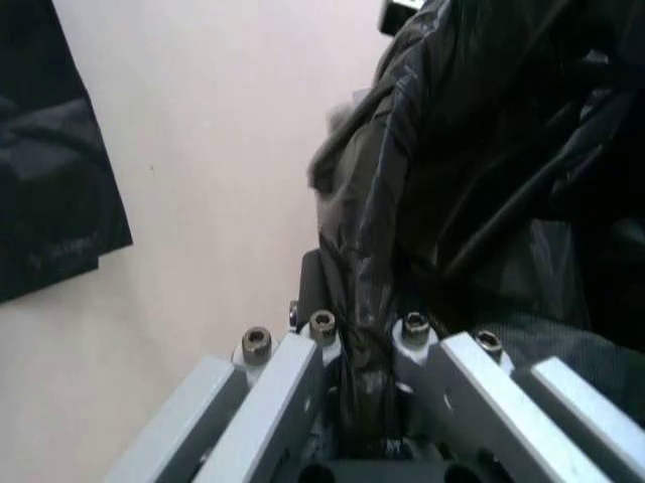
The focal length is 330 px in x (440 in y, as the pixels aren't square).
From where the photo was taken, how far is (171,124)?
0.493m

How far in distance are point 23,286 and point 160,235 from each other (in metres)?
0.166

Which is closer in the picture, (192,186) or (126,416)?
(126,416)

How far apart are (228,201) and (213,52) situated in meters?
0.194

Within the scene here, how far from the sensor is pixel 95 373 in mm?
397

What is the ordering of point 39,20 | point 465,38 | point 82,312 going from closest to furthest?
point 465,38 → point 39,20 → point 82,312

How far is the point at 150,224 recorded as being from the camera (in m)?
0.463

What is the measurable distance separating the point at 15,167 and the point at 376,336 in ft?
1.230

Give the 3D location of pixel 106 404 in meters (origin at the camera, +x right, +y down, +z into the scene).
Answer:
(-0.271, 0.152, 0.407)

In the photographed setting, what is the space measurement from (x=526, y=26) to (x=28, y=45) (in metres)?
0.398

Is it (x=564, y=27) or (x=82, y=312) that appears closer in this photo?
(x=564, y=27)

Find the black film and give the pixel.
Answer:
[368, 332]

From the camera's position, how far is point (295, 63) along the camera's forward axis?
2.559 ft

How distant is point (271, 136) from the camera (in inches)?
27.52

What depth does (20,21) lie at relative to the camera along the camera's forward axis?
29.4 centimetres

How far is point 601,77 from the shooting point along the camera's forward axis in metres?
0.153

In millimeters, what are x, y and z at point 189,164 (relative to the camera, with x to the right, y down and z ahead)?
(-210, -95, 521)

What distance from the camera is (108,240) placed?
0.352 metres
